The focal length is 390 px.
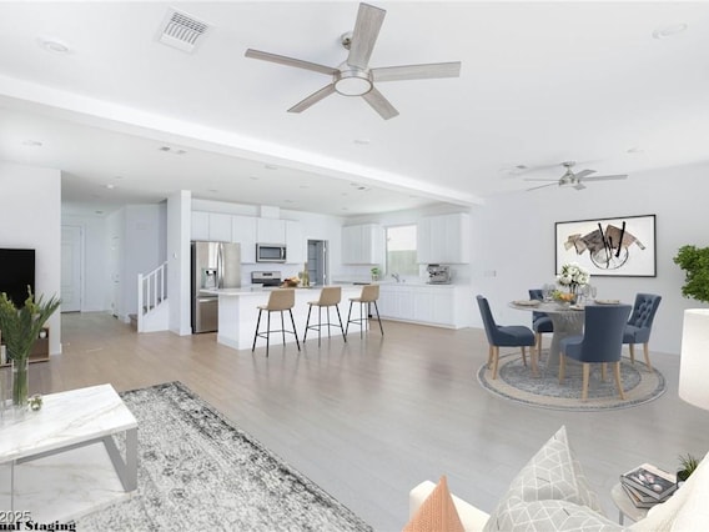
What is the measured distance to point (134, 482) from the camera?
2.18 m

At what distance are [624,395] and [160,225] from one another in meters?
8.92

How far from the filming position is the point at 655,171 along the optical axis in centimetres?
569

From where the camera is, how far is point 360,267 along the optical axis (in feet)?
34.5

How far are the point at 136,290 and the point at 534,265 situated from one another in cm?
855

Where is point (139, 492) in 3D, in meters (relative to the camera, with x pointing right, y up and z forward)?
(-1.21, -1.27, 2.19)

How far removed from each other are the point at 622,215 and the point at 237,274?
691 centimetres

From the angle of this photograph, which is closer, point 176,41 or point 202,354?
point 176,41

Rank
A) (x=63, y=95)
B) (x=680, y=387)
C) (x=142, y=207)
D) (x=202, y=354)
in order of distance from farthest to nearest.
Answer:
(x=142, y=207) → (x=202, y=354) → (x=63, y=95) → (x=680, y=387)

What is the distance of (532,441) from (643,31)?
280cm

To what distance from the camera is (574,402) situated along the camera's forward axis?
3.54 metres

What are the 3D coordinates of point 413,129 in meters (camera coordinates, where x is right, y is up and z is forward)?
(0.62, 1.43, 4.04)

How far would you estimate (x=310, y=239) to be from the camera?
32.9 ft

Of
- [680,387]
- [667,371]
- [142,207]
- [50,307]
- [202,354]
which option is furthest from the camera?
[142,207]

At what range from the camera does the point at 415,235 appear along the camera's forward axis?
9457mm

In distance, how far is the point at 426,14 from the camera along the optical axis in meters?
2.22

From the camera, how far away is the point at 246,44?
2544 millimetres

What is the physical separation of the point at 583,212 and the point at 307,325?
16.4 feet

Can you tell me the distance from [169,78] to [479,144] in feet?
10.7

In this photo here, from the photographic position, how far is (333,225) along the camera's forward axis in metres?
10.5

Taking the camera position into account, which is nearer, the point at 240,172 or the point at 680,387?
the point at 680,387

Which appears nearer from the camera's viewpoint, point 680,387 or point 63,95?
point 680,387

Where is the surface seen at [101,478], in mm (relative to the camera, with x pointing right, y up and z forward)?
(-1472, -1239, 2274)
